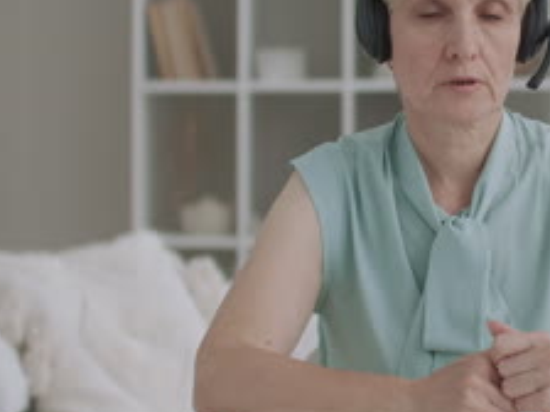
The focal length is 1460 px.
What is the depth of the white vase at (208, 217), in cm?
399.8
